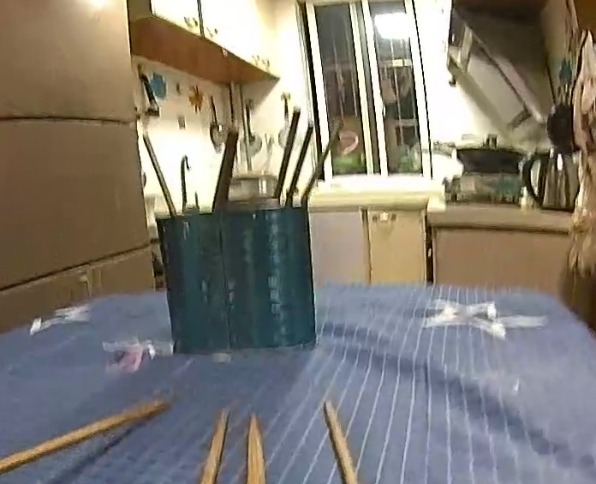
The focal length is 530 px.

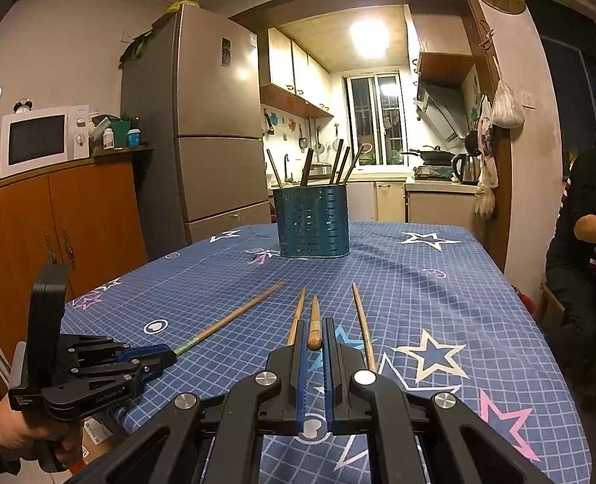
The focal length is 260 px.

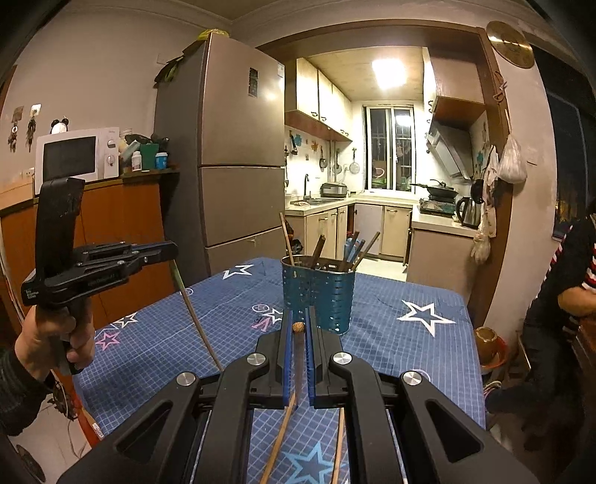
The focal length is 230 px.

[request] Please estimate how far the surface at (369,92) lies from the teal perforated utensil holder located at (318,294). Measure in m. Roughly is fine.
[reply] about 3.2 metres
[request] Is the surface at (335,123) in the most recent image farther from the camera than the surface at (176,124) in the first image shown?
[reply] no
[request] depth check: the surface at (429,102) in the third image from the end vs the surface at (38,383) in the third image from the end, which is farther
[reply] the surface at (429,102) in the third image from the end
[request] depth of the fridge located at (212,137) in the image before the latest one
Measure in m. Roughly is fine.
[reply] about 1.0 metres
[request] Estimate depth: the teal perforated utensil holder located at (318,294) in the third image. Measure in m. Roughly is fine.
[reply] about 0.4 metres
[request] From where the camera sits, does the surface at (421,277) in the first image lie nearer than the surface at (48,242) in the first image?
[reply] no
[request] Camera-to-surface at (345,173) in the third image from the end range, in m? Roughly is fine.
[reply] about 3.7 metres
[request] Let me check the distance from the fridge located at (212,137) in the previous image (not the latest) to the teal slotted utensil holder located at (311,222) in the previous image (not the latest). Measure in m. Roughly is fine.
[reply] about 0.8 metres
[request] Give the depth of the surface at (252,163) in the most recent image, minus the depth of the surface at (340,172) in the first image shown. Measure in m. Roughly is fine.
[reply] -2.6 metres
